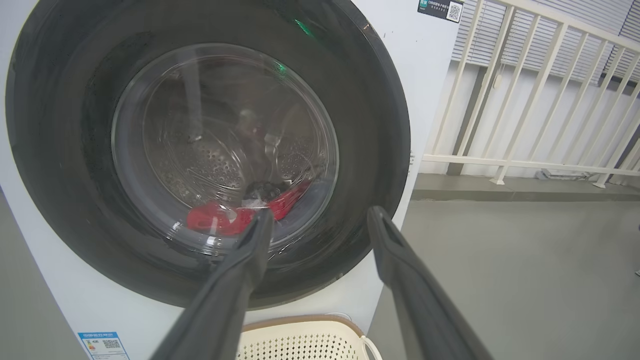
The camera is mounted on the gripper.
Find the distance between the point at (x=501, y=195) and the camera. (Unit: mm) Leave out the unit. 1588
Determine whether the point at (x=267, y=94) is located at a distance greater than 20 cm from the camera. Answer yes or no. yes
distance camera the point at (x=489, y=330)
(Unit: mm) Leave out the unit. 705
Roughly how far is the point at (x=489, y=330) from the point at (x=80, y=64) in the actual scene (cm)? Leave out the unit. 103.6
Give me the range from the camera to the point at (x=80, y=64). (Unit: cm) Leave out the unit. 23.9
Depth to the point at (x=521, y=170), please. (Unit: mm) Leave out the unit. 1802
